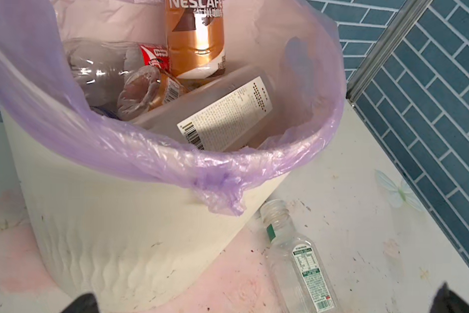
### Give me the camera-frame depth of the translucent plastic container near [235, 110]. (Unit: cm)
~28.1 centimeters

